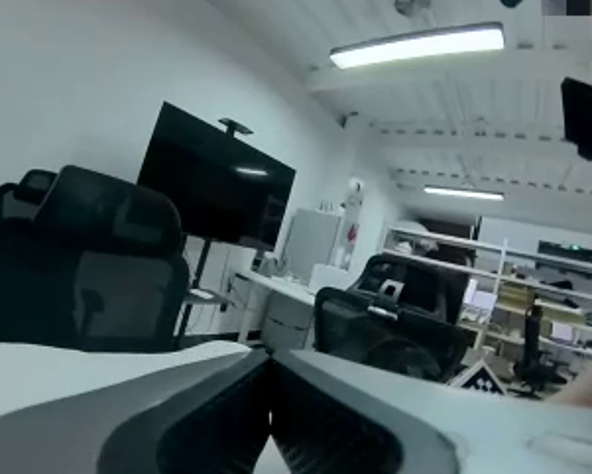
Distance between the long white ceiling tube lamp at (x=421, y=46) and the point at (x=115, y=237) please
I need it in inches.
~75 in
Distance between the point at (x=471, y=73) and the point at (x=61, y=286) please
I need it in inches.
~104 in
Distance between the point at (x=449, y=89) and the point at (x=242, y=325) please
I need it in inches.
~114 in
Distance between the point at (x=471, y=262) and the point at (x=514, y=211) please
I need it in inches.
~48 in
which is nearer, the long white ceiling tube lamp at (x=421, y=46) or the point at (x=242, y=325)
the long white ceiling tube lamp at (x=421, y=46)
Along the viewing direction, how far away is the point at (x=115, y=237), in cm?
~61 cm
